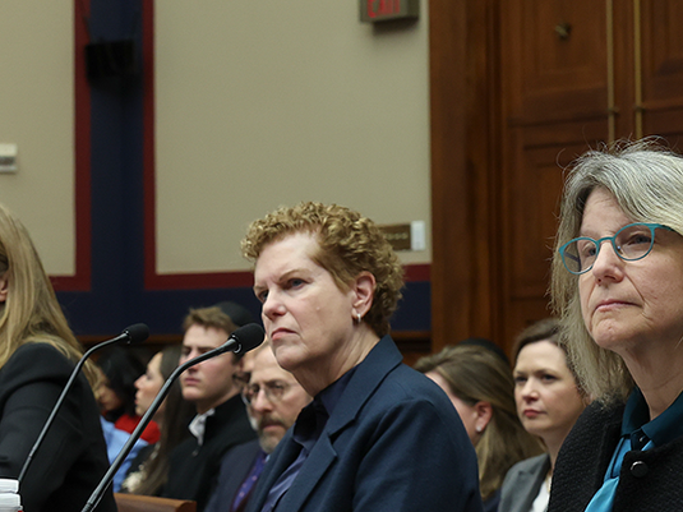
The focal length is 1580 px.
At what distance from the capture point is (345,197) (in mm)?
6807

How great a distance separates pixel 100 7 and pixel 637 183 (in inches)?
233

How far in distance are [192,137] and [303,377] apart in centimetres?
472

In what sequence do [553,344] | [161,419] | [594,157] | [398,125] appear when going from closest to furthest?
[594,157], [553,344], [161,419], [398,125]

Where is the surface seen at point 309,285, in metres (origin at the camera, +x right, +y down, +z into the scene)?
(-0.05, 0.05, 2.70)

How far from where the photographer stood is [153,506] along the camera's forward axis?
9.33 feet

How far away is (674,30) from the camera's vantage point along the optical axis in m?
5.95

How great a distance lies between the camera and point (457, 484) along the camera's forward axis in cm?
243

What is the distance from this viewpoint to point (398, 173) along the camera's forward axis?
6.64 m

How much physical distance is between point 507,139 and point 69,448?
3.73 metres

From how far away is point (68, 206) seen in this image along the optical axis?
7502 millimetres

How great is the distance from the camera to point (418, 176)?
659 centimetres

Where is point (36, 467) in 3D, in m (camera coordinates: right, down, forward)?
(-0.57, 0.40, 2.96)

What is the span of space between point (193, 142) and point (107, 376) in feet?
5.70

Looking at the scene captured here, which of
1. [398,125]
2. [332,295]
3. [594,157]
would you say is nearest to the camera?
[594,157]

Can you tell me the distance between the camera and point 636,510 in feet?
6.10

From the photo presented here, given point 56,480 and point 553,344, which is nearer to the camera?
point 56,480

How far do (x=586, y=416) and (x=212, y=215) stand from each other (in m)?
5.24

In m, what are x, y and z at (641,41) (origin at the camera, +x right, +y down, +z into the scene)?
(1.13, -0.81, 6.03)

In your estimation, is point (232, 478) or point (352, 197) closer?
point (232, 478)

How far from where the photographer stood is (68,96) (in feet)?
24.7

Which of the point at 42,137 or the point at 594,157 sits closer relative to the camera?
the point at 594,157

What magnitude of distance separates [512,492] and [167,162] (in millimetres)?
4083
